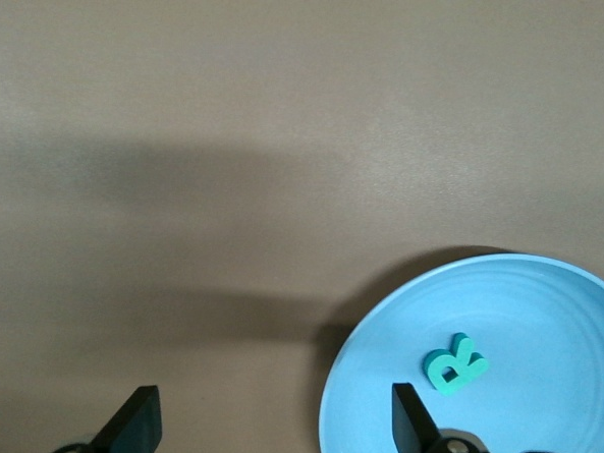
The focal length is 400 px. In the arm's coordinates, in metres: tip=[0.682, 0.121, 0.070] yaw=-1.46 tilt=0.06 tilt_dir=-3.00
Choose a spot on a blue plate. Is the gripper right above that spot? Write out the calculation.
Blue plate: at (577, 304)
Where the gripper would land: (283, 324)
Offset right in the picture ≈ 0.171 m
Offset up in the picture ≈ 0.012 m
Picture right, in the arm's axes = (cos(yaw), sin(yaw)) = (cos(-1.46), sin(-1.46)) = (0.111, -0.994)
Picture up, in the arm's axes = (-sin(yaw), cos(yaw)) = (0.994, 0.111)
Move = offset right * picture right + offset up * picture up = 0.171 * (0.111, -0.994) + 0.012 * (0.994, 0.111) = (0.031, -0.169) m
Goal = tip + move = (0.682, 0.121) + (0.031, -0.169) = (0.713, -0.048) m
Distance to move = sqrt(0.031^2 + (-0.169)^2) = 0.172 m
Lined up (within 0.02 m)? 0.172 >= 0.02, so no
